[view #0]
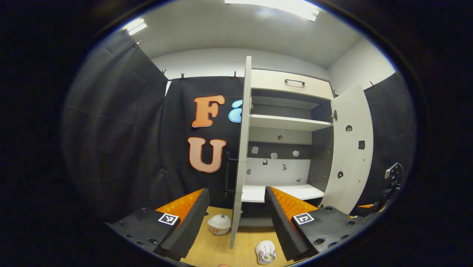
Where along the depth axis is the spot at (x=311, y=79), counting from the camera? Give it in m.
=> 0.563
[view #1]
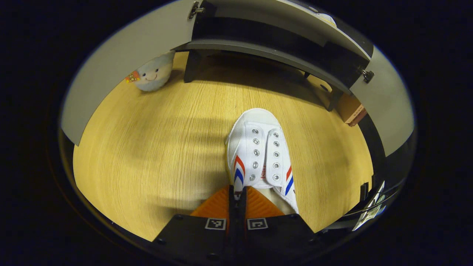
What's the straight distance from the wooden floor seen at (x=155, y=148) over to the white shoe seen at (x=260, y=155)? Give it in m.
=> 0.174
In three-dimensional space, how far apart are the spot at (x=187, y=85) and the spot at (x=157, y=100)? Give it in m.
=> 0.092
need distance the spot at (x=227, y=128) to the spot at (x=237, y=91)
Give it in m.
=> 0.138
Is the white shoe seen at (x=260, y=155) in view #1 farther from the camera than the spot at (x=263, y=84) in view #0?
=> no
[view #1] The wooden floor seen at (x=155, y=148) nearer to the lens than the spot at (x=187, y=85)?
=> yes
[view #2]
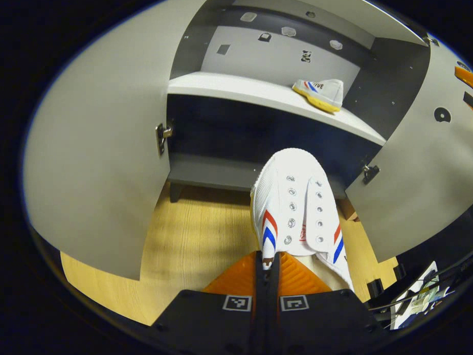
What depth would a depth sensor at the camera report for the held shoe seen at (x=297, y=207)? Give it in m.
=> 0.142
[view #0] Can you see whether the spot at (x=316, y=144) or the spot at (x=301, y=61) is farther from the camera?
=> spot at (x=301, y=61)
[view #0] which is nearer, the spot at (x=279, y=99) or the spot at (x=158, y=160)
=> spot at (x=279, y=99)
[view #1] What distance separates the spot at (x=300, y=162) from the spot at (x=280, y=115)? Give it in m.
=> 0.134
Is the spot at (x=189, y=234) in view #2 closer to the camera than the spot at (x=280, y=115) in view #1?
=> no
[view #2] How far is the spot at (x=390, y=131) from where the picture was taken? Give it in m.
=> 0.288
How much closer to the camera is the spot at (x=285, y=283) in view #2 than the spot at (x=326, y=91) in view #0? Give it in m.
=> 0.472
